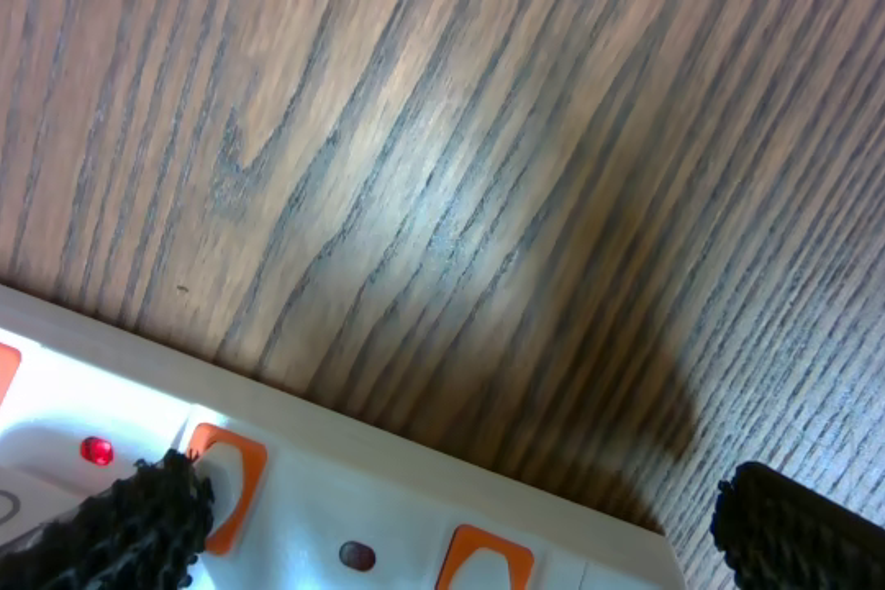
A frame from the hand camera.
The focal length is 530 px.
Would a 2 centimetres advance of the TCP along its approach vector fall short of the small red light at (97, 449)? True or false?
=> False.
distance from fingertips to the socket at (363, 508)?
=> roughly 0.9 inches
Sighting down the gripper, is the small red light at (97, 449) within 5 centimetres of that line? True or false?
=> False.
